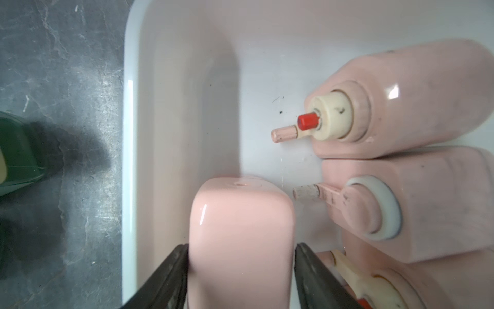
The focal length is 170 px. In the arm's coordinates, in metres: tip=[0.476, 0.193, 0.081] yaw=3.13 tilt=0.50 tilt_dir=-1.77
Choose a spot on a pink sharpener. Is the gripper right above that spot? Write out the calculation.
Pink sharpener: at (240, 214)
Spot straight below the gripper: (242, 252)
Offset right in the image ≈ -0.002 m
Offset up in the image ≈ 0.023 m
Image right, in the arm's axes = (cos(yaw), sin(yaw)) = (cos(3.13), sin(3.13)) = (-1.000, 0.012)
Image up, in the arm's axes = (-sin(yaw), cos(yaw)) = (-0.012, -1.000)
Move = offset right × image right + offset up × image up = -0.002 × (-1.000, 0.012) + 0.023 × (-0.012, -1.000) = (0.002, -0.023) m
Goal = tip + move = (0.476, 0.193) + (0.002, -0.023) = (0.478, 0.170) m
Length of the move = √(0.002² + (-0.023)²) = 0.023 m
Lined up (within 0.02 m)? 0.023 ≥ 0.02, so no
